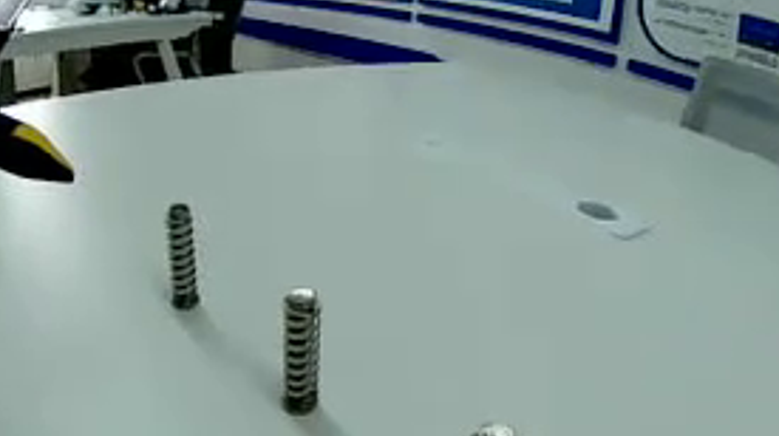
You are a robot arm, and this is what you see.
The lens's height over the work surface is 17.9 cm.
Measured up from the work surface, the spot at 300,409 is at 0.0 cm.
